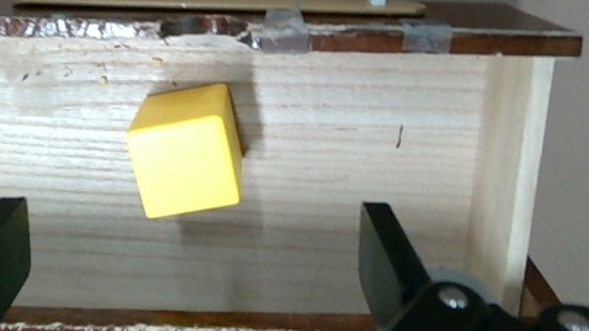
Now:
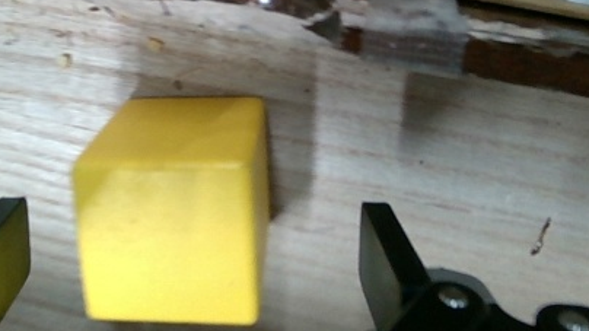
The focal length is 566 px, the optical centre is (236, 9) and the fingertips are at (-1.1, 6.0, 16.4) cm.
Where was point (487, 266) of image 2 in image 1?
[373, 160]
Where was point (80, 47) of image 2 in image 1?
[112, 70]
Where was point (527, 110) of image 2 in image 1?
[376, 64]
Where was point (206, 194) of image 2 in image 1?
[200, 139]
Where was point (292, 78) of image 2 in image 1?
[241, 68]
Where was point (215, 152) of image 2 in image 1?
[201, 115]
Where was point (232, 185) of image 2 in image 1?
[214, 129]
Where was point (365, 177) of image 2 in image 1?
[293, 119]
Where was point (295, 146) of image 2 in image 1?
[249, 108]
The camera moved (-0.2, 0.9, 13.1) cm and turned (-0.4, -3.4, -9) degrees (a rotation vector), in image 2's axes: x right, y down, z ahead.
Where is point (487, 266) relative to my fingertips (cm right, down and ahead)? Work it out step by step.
In image 1: (373, 160)
Lens distortion: small
With the camera's turn undone = (373, 160) rotated by (0.4, 3.4, 9) degrees = (383, 180)
Disparity in x = 383 - 487 = -104 px
Pixels from centre = 383 - 236 = 147 px
Depth = (focal length * move right - pixels from centre * move ahead) / disparity = (566 * (-0.2) - 147 * 13.1) / (-104) = (-113.2 - 1925.7) / (-104) = -2038.9 / (-104) = 19.6 cm
Right of the camera = (x - centre x) * depth / focal length = (487 - 236) * 19.6 / 566 = 8.7 cm
Down from the camera = (y - centre y) * depth / focal length = (266 - 9) * 19.6 / 566 = 8.9 cm
From the fingertips = (right, down, depth) - fingertips = (8.7, 8.9, 19.6) - (-1.1, 6.0, 16.4) = (9.8, 2.9, 3.2) cm
Would the fingertips close on that exact spot? no
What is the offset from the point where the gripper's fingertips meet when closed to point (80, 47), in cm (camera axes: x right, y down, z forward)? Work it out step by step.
In image 1: (112, 70)
Lens distortion: small
With the camera's turn undone = (112, 70) rotated by (0.4, 3.4, 9) degrees = (139, 48)
Disparity in x = 139 - 80 = 59 px
Pixels from centre = 139 - 236 = -97 px
Depth = (focal length * move right - pixels from centre * move ahead) / disparity = (566 * (-0.2) - (-97) * 13.1) / 59 = (-113.2 - (-1270.7)) / 59 = 1157.5 / 59 = 19.6 cm
Right of the camera = (x - centre x) * depth / focal length = (80 - 236) * 19.6 / 566 = -5.4 cm
Down from the camera = (y - centre y) * depth / focal length = (47 - 9) * 19.6 / 566 = 1.3 cm
From the fingertips = (right, down, depth) - fingertips = (-5.4, 1.3, 19.6) - (-1.1, 6.0, 16.4) = (-4.3, -4.7, 3.2) cm
Would the fingertips close on that exact spot? no
